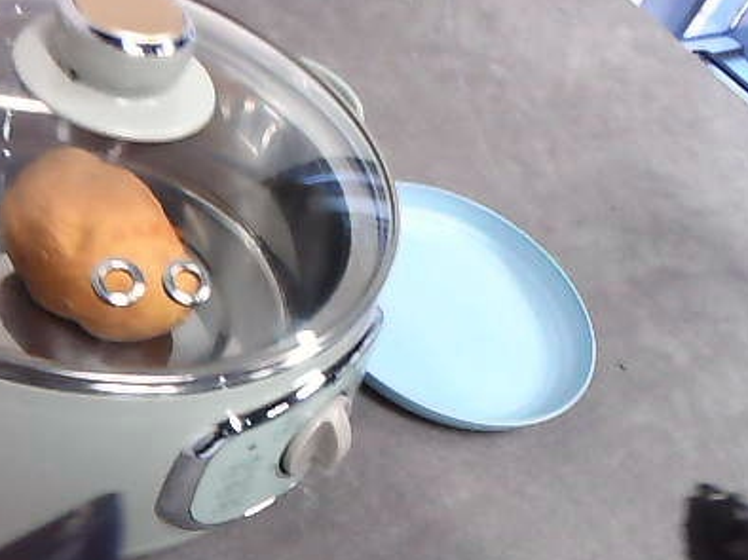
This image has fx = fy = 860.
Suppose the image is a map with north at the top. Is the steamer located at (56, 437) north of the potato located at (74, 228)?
no

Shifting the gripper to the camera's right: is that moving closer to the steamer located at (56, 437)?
no

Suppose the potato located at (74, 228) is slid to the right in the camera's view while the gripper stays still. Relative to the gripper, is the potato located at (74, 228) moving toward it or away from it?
toward it

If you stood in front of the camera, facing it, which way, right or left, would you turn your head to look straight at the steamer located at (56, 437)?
right

